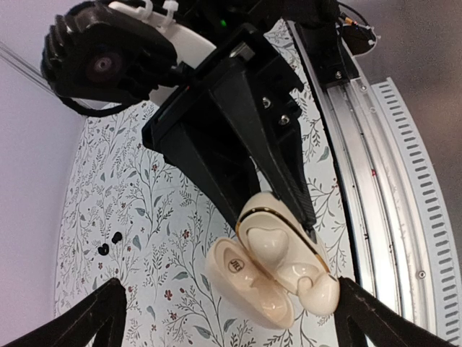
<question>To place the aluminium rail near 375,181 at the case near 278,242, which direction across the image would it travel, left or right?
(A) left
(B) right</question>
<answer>A</answer>
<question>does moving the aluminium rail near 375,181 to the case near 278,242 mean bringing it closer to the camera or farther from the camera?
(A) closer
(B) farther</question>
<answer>A</answer>
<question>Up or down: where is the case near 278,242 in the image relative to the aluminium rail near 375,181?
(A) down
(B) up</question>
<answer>A</answer>
